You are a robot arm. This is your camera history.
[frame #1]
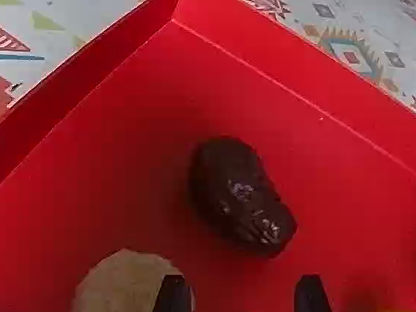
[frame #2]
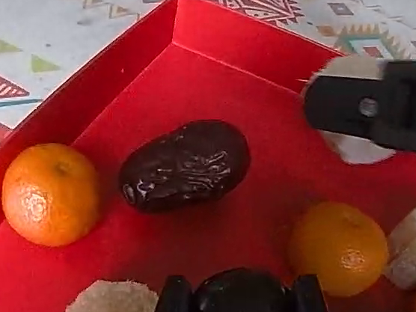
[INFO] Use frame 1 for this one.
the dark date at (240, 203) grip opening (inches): 1.2
